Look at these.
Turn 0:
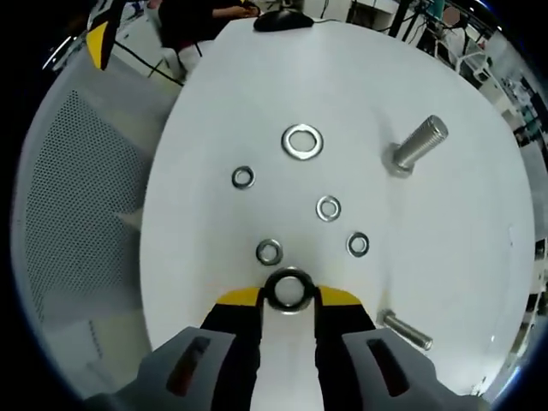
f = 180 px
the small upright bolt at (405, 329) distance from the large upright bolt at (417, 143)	5.2 inches
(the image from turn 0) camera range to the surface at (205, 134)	5.8 inches
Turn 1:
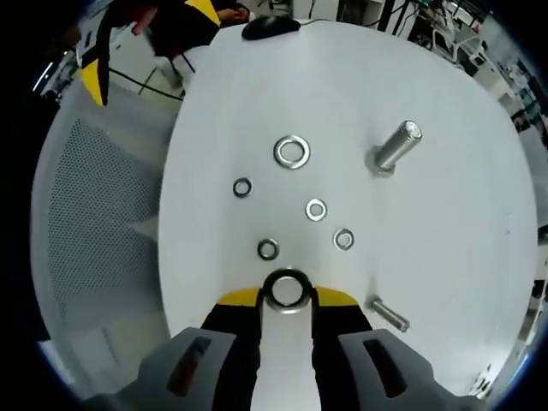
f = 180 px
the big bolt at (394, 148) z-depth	4.6 inches
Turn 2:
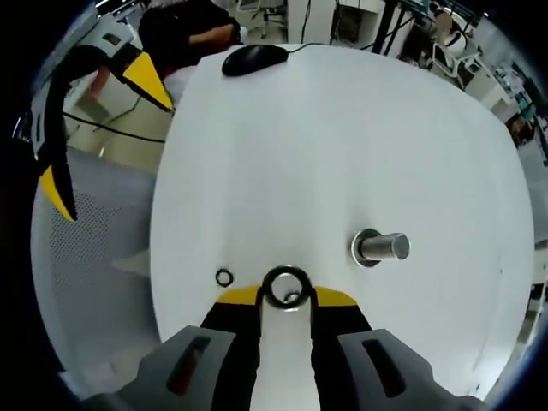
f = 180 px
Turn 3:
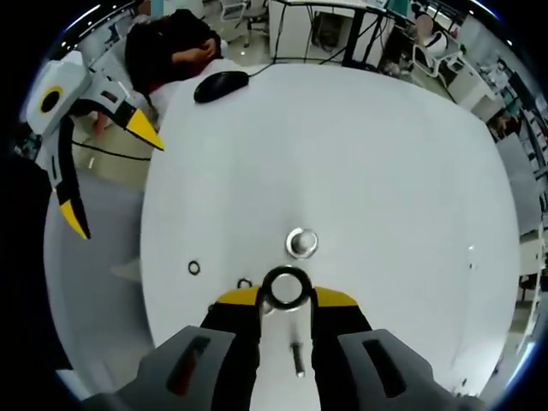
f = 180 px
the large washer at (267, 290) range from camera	4.9 inches
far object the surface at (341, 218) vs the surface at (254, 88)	The surface at (254, 88)
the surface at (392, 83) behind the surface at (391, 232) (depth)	3.3 inches
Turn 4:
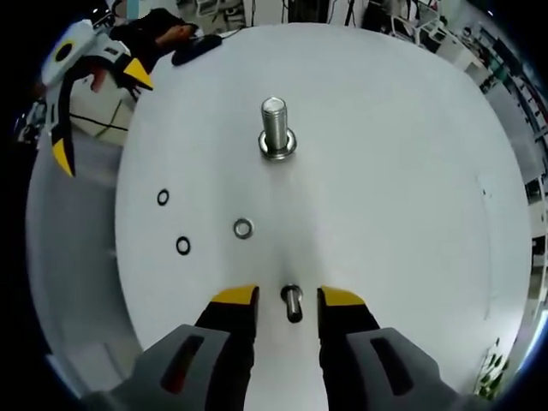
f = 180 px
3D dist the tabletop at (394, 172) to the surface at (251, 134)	6.5 inches
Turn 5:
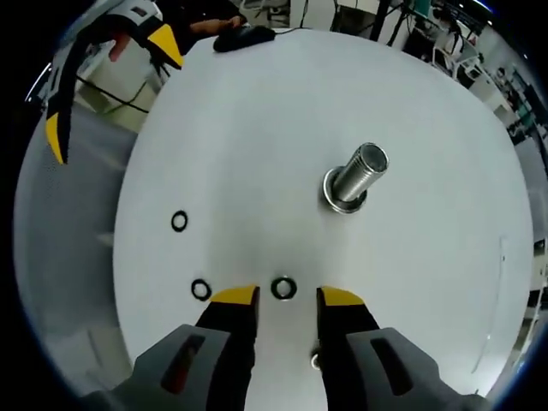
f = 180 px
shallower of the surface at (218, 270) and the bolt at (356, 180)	The bolt at (356, 180)
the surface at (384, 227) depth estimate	5.3 inches
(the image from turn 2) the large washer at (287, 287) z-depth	6.1 inches
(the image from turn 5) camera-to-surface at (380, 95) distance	6.9 inches
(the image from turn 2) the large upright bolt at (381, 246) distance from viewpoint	4.3 inches
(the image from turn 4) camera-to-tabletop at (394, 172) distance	6.8 inches
